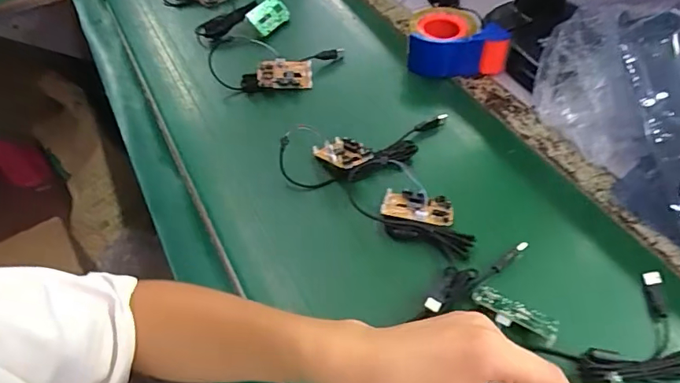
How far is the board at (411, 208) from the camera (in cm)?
54.6
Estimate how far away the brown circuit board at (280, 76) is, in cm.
71.2
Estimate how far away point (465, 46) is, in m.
0.684
